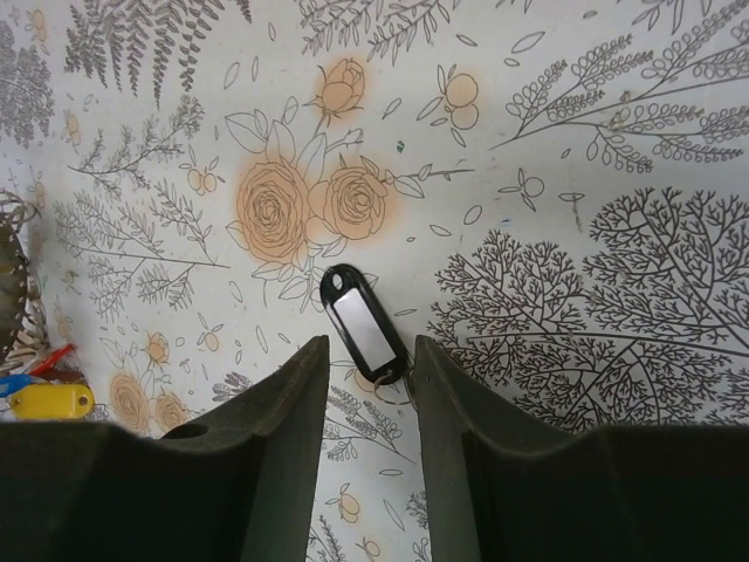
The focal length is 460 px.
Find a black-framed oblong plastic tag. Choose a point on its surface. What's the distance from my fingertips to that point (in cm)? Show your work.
Where the fingertips would meet: pixel (370, 345), depth ≈ 14.9 cm
Black-framed oblong plastic tag: pixel (365, 328), depth ≈ 17.2 cm
Forward = object depth − fingertip depth = 17.2 − 14.9 = 2.3 cm
Right of the fingertips ≈ -0.2 cm
Down from the fingertips ≈ -0.3 cm
Straight-line distance = √(forward² + right² + down²) = √(2.3² + (-0.2)² + (-0.3)²) = 2.3 cm
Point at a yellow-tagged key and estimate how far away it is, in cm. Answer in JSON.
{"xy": [38, 401], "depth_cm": 28.8}
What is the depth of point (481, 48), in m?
0.133
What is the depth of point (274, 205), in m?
0.186
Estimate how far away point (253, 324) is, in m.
0.205
